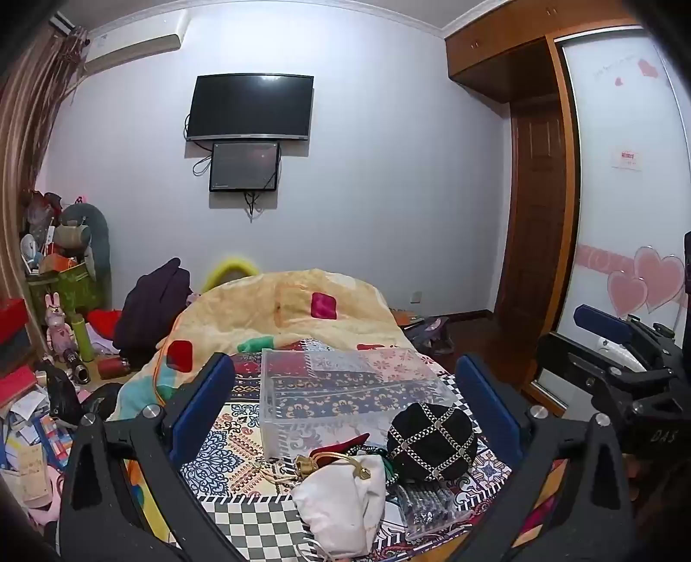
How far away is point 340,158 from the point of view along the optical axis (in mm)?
1542

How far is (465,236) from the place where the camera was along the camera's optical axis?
6.514 ft

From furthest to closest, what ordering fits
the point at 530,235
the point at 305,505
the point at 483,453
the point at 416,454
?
the point at 530,235 > the point at 483,453 > the point at 416,454 > the point at 305,505

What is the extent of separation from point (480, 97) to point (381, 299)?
6.893 ft

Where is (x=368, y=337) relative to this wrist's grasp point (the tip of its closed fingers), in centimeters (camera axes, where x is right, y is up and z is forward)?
(6.7, -13.9, 64.3)

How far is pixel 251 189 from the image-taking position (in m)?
1.373

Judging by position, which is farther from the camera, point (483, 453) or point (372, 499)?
point (483, 453)

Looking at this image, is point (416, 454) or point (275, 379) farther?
point (275, 379)

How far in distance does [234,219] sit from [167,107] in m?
0.907

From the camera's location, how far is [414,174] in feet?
5.627

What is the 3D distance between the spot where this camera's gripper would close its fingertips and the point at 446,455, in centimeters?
21.9

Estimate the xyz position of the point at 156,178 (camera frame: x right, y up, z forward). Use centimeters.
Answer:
(-114.8, 60.9, 122.4)

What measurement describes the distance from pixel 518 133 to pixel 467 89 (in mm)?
601

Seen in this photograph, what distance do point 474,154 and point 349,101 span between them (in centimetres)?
110.2

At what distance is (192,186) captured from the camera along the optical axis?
4.323 ft

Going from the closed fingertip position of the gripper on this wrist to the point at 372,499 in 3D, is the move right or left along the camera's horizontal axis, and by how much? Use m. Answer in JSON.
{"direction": "right", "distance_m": 0.026}

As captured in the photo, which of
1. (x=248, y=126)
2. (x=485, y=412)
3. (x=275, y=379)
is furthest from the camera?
(x=248, y=126)

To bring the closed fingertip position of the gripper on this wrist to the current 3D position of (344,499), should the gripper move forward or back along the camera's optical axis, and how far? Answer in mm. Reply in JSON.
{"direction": "forward", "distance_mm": 49}

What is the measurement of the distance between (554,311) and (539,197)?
1129mm

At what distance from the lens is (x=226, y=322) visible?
2.419 ft

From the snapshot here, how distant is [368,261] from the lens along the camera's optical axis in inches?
70.37

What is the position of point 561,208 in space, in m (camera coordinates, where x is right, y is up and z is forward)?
(1.591, 0.525, 1.428)

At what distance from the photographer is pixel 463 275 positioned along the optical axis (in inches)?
82.08

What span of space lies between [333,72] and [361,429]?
6.147 ft

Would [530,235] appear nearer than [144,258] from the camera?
No

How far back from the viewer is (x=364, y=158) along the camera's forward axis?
1.585 meters

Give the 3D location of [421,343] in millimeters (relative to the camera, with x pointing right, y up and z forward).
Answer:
(457, -388, 1532)
